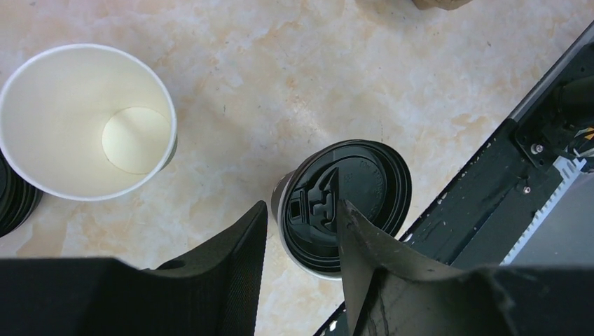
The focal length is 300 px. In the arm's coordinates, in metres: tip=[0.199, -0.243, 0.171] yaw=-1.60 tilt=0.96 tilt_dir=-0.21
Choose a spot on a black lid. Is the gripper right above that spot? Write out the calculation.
Black lid: pixel (355, 171)
Spot straight below the gripper: (289, 204)
Error right in the image: about 0.046 m
Error up in the image: about 0.020 m
Image right, in the arm's axes = (cos(yaw), sin(yaw)) = (cos(-1.60), sin(-1.60)) = (-0.029, -1.000)
Image up, in the arm's axes = (-sin(yaw), cos(yaw)) = (1.000, -0.029)
Move = error right * image right + error up * image up = 0.046 * (-0.029, -1.000) + 0.020 * (1.000, -0.029) = (0.019, -0.047) m
Target = tip + move = (0.199, -0.243) + (0.019, -0.047) = (0.218, -0.290) m
Distance to move = sqrt(0.019^2 + (-0.047)^2) = 0.051 m
Lined up (within 0.02 m)? 0.051 >= 0.02, so no
